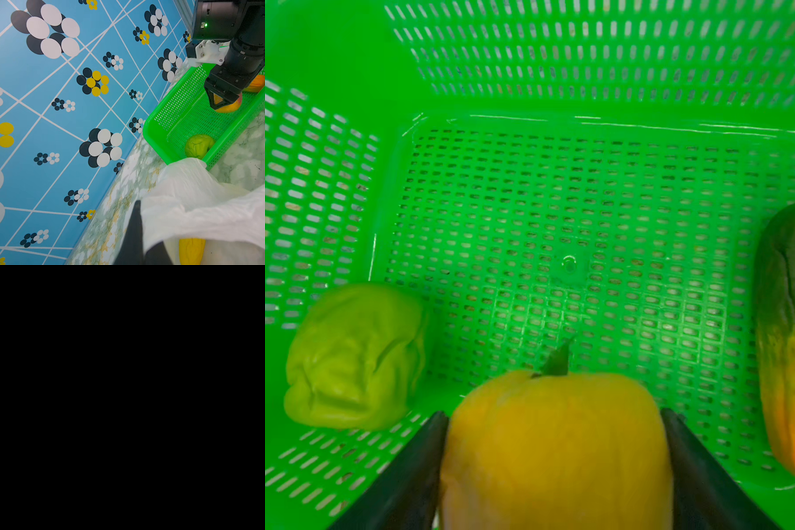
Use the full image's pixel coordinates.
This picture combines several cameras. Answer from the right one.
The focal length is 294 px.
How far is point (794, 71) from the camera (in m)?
0.153
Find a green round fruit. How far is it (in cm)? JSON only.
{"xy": [355, 358], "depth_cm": 13.9}
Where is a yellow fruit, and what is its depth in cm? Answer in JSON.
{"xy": [555, 449], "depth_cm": 6.8}
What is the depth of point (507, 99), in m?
0.208
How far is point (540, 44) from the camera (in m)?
0.170
